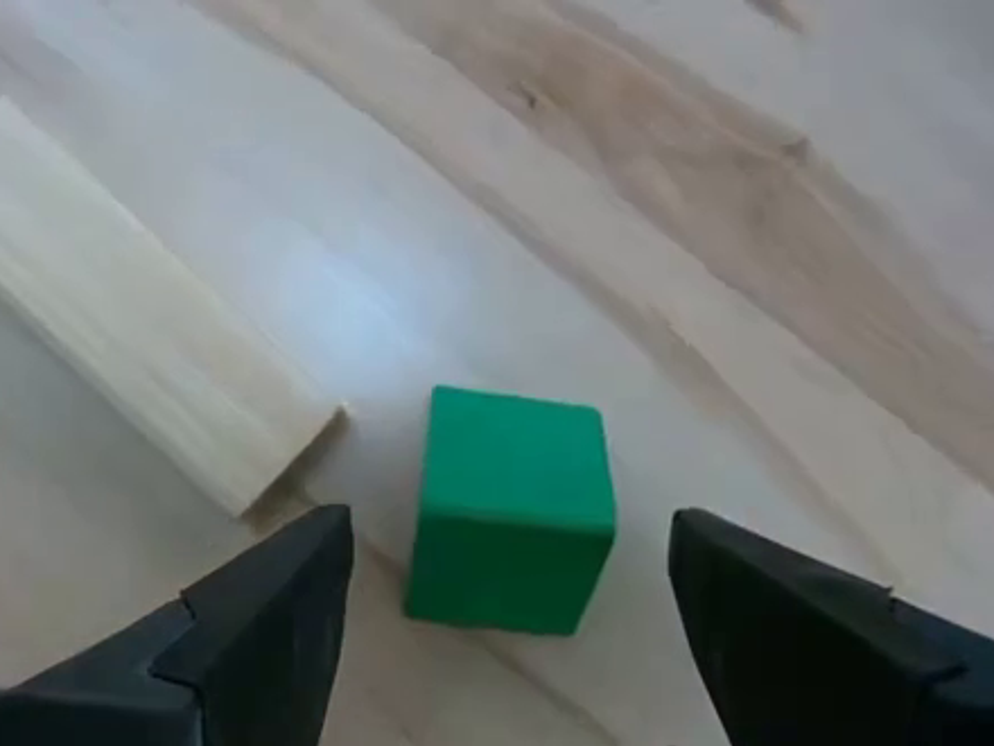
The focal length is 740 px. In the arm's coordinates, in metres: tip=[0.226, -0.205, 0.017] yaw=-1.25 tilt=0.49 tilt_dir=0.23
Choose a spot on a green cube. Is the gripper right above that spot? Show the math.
Green cube: pixel (509, 509)
Going straight down, the gripper lands at: (519, 536)
Error right in the picture ≈ -0.002 m
Error up in the picture ≈ 0.005 m
Picture right, in the arm's axes = (cos(yaw), sin(yaw)) = (cos(-1.25), sin(-1.25)) = (0.315, -0.949)
Picture up, in the arm's axes = (-sin(yaw), cos(yaw)) = (0.949, 0.315)
Move = error right · picture right + error up · picture up = -0.002 · (0.315, -0.949) + 0.005 · (0.949, 0.315) = (0.004, 0.003) m
Goal = tip + move = (0.226, -0.205) + (0.004, 0.003) = (0.230, -0.202) m
Distance to move = √(0.004² + 0.003²) = 0.005 m
Lined up (within 0.02 m)? 0.005 < 0.02, so yes
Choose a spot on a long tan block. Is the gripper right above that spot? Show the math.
Long tan block: pixel (120, 340)
Going straight down, the gripper lands at: (519, 536)
Error right in the picture ≈ -0.064 m
Error up in the picture ≈ 0.032 m
Picture right, in the arm's axes = (cos(yaw), sin(yaw)) = (cos(-1.25), sin(-1.25)) = (0.315, -0.949)
Picture up, in the arm's axes = (-sin(yaw), cos(yaw)) = (0.949, 0.315)
Move = error right · picture right + error up · picture up = -0.064 · (0.315, -0.949) + 0.032 · (0.949, 0.315) = (0.010, 0.071) m
Goal = tip + move = (0.226, -0.205) + (0.010, 0.071) = (0.236, -0.134) m
Distance to move = √(0.010² + 0.071²) = 0.072 m
Lined up (within 0.02 m)? 0.072 ≥ 0.02, so no
